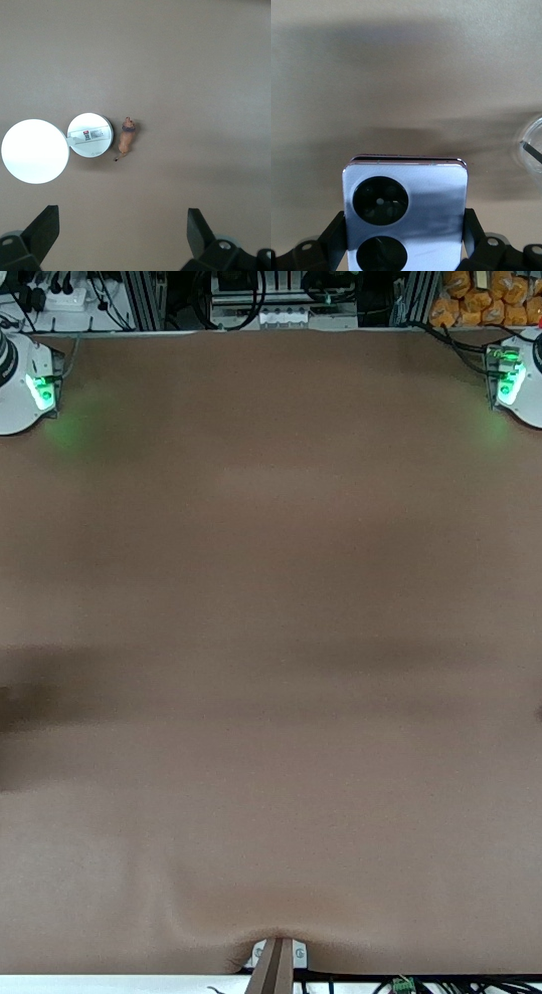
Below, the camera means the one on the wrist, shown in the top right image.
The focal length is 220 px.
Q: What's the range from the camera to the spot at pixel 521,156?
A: 19.4 cm
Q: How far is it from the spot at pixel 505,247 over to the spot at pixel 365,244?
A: 8.3 cm
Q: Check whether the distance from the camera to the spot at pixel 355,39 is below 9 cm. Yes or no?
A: no
